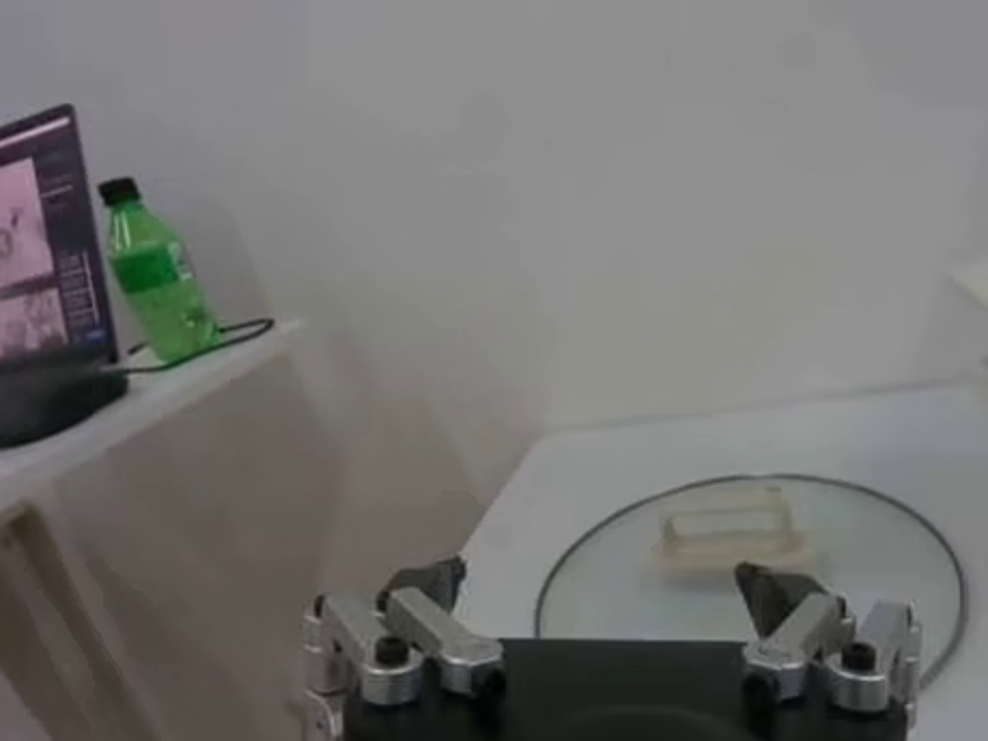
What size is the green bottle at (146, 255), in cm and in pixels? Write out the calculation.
Actual size ~ 16.5 cm
Edges: (113, 179), (190, 354)
Size in the image = sqrt((190 - 113)**2 + (354 - 179)**2) = 191 px
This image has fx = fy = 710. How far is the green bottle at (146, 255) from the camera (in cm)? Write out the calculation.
Distance = focal length * actual size / size in the image = 710 * 16.5 / 191 = 61.3 cm
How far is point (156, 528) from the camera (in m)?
1.099
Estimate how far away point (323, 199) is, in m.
0.792
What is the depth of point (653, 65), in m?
0.646
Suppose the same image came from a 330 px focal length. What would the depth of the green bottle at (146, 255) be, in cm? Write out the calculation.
Distance = focal length * actual size / size in the image = 330 * 16.5 / 191 = 28.5 cm
